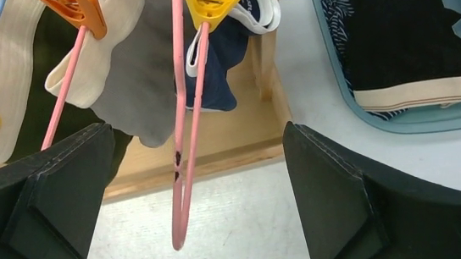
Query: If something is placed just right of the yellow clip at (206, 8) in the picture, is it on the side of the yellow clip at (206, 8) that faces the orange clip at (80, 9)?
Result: No.
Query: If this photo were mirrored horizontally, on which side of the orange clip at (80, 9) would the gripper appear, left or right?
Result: Left.
